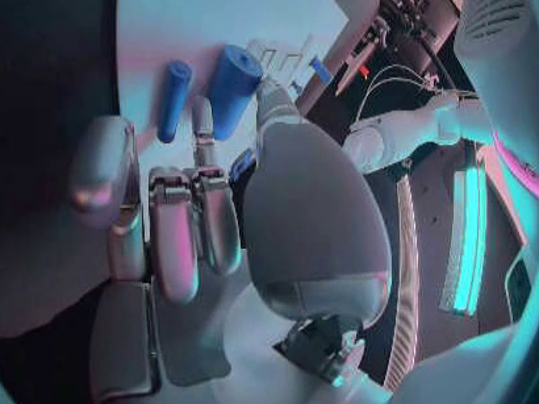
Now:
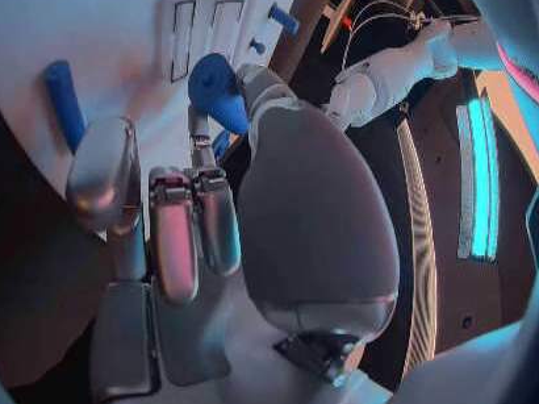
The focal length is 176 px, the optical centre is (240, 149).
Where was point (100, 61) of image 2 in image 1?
[204, 73]
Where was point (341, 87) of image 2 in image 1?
[354, 136]
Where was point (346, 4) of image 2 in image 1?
[366, 55]
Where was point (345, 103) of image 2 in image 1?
[356, 151]
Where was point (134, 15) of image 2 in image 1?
[236, 47]
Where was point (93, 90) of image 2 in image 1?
[190, 93]
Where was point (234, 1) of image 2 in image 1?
[298, 56]
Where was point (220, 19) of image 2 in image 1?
[285, 66]
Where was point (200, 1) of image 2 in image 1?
[279, 52]
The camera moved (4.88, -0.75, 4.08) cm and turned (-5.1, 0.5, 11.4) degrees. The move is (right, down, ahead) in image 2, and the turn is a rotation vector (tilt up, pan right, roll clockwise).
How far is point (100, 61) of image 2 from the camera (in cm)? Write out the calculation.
In image 1: (204, 73)
Lens distortion: too large to triangulate
Depth: about 8.5 cm
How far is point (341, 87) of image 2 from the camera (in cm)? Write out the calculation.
In image 1: (354, 136)
Lens distortion: too large to triangulate
Depth: about 32.9 cm
